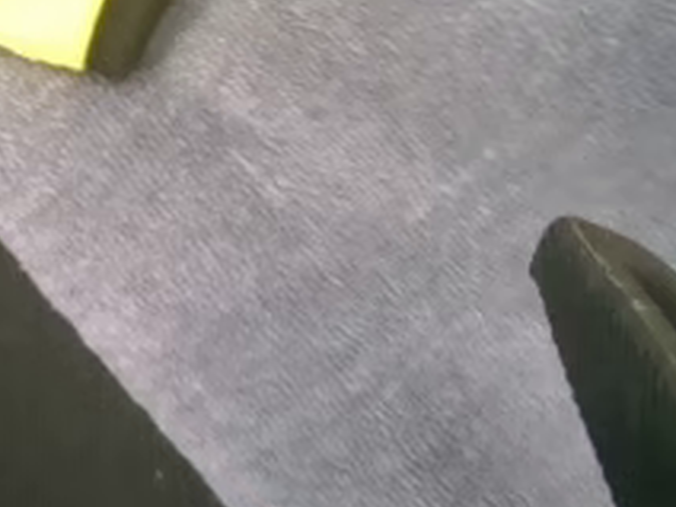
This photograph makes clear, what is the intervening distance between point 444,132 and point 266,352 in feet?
0.203

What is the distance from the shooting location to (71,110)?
0.721 feet

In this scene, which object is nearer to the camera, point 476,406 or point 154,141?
point 154,141

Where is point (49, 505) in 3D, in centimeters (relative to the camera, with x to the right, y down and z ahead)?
(-6.9, 6.1, 24.1)

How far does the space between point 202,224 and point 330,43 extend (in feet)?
0.155

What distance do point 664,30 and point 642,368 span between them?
14.8cm

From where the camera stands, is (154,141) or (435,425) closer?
(154,141)

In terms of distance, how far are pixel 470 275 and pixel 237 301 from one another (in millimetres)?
52

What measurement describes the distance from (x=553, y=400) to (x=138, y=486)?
0.319 feet

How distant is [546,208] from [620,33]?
39mm

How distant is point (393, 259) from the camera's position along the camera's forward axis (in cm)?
24.0

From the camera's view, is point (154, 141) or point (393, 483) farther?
point (393, 483)

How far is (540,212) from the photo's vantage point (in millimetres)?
245

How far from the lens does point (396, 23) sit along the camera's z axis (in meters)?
0.231

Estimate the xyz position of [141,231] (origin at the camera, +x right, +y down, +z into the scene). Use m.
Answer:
(-0.044, -0.005, 0.229)

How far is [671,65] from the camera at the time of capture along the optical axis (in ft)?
0.802

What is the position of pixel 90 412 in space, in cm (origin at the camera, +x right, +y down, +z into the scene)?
(-5.8, 3.8, 23.9)

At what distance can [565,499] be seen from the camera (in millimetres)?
262

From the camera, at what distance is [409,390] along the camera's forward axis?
0.249 meters

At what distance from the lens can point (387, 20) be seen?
0.757 ft

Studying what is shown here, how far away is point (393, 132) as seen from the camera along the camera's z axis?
23.5 centimetres
